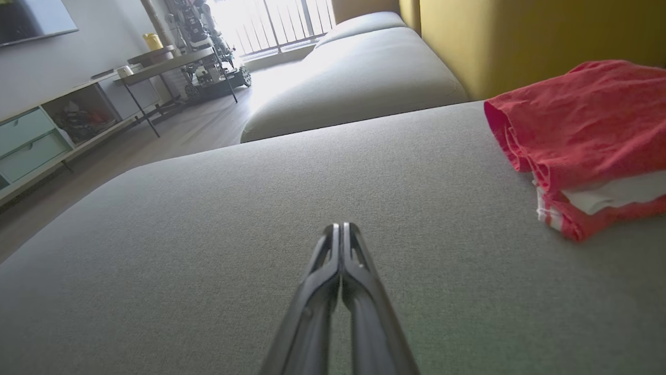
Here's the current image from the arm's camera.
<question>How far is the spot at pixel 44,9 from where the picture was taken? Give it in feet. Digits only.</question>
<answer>6.4</answer>
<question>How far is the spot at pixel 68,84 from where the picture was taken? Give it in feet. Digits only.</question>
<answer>6.9</answer>
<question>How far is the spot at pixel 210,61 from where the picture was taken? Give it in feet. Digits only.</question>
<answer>8.5</answer>
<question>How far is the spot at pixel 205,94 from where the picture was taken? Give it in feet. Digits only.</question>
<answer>8.5</answer>
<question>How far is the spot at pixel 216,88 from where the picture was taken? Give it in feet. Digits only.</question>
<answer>8.4</answer>
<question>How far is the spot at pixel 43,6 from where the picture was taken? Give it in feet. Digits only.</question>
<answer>6.4</answer>
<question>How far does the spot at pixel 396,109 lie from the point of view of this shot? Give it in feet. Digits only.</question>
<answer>1.9</answer>
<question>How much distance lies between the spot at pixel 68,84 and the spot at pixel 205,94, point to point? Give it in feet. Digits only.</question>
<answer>3.4</answer>
